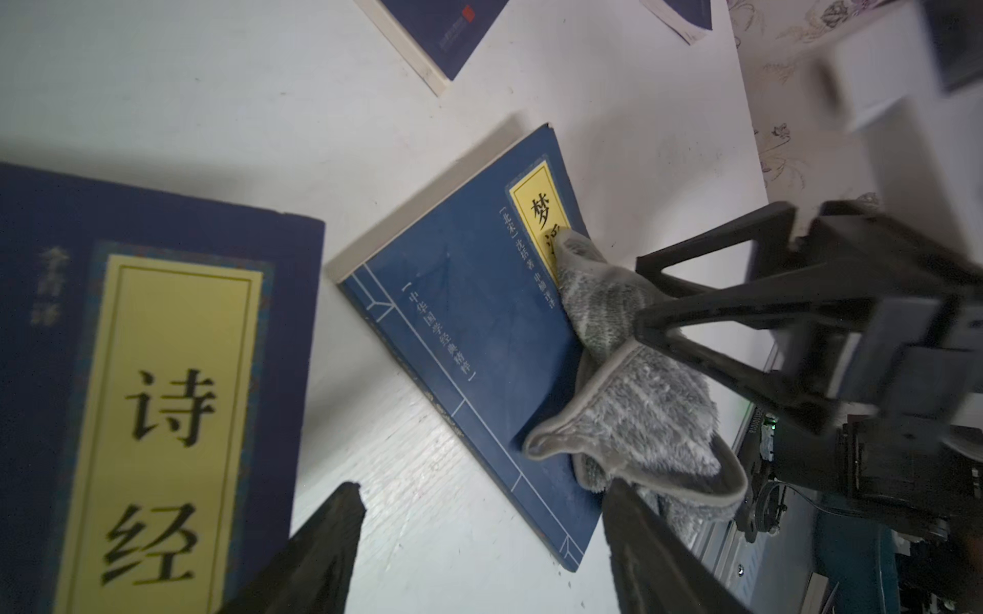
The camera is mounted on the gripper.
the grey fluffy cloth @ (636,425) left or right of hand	right
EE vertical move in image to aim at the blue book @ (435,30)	up
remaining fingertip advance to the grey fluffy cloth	7 centimetres
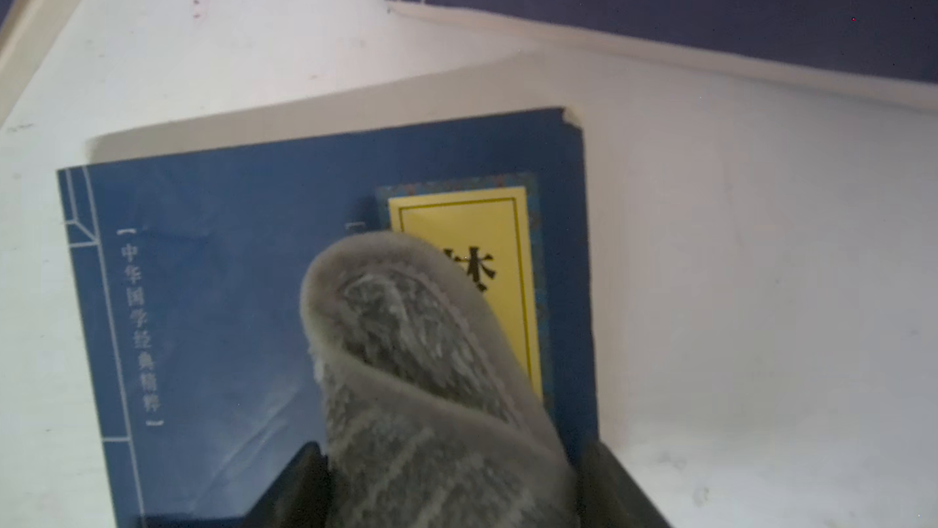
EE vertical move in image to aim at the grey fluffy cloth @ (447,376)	up
